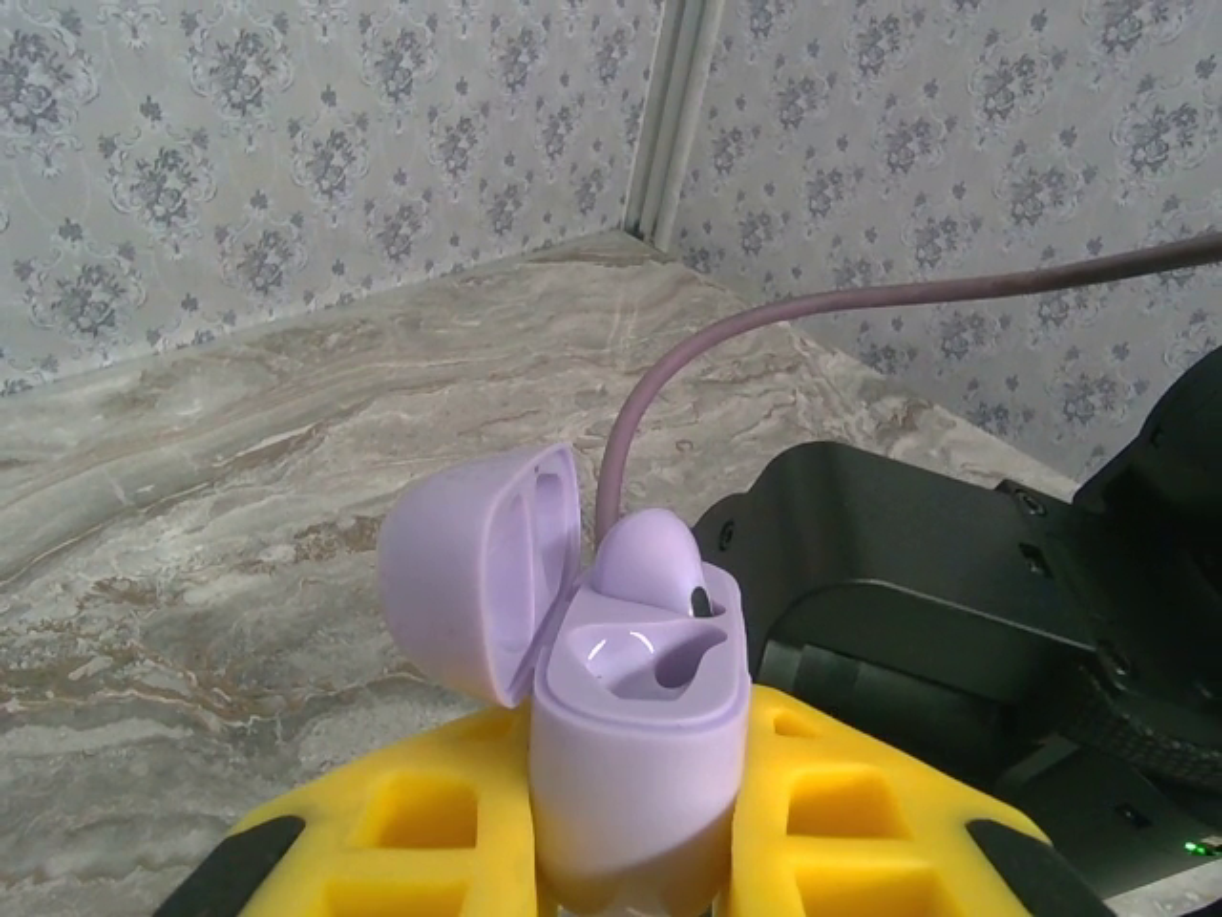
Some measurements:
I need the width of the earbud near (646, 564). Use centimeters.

About 1.1 centimeters

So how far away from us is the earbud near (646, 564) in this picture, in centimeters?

About 7.4 centimeters

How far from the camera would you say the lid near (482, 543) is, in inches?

About 2.5 inches

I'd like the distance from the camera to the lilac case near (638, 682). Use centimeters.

About 7.0 centimeters

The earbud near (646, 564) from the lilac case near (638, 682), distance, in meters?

About 0.011 meters

